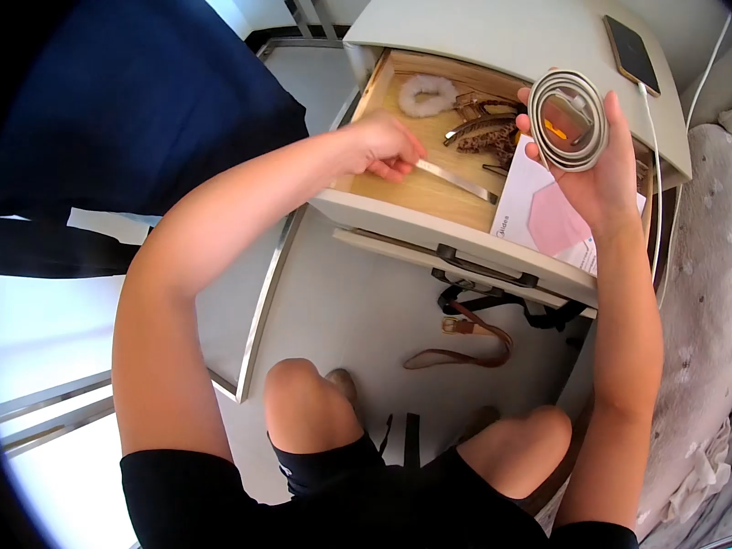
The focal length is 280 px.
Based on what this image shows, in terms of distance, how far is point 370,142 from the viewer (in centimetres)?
24.6

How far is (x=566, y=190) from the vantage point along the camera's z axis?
0.205m

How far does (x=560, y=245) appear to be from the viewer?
29.7 centimetres

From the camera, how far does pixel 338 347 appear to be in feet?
2.304

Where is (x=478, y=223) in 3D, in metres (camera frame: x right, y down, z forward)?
(0.142, -0.067, 0.332)

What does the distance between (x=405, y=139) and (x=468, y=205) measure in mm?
120

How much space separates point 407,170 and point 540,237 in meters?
0.190

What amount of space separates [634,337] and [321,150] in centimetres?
32.9

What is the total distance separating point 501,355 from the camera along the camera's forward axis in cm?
60.8

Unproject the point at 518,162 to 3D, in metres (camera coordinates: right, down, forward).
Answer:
(0.181, -0.140, 0.285)

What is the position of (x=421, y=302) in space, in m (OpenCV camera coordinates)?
(0.134, 0.067, 0.663)

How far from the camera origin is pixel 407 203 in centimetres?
35.2

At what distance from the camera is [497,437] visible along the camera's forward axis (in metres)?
0.361

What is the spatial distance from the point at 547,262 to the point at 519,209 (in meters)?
0.112

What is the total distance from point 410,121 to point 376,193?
0.116 meters

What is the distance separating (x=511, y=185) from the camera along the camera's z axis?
0.300 m

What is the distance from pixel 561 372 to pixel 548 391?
0.222 ft

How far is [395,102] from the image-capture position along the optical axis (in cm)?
34.1
